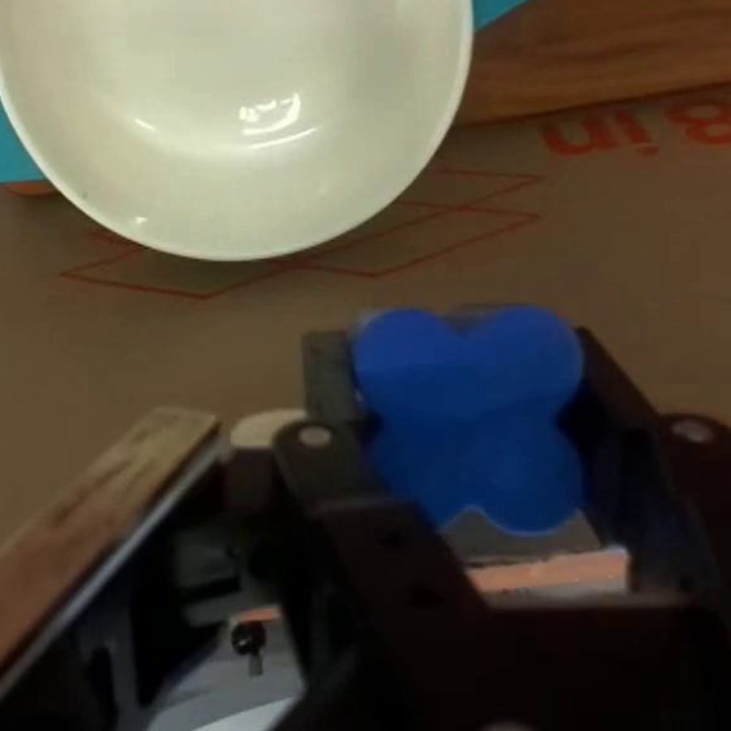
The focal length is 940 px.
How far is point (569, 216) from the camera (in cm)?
26.9
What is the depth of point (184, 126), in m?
0.29
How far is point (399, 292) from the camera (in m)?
0.26
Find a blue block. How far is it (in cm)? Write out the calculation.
Position in the image: (470, 419)
Edge pixels: (468, 311), (468, 510)
Span in pixels = 510 - 311 = 199 px
Actual span ≈ 3.3 cm
Depth = focal length * actual span / span in pixels = 940 * 3.3 / 199 = 15.6 cm
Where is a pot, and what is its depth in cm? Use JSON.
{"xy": [241, 51], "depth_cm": 28.2}
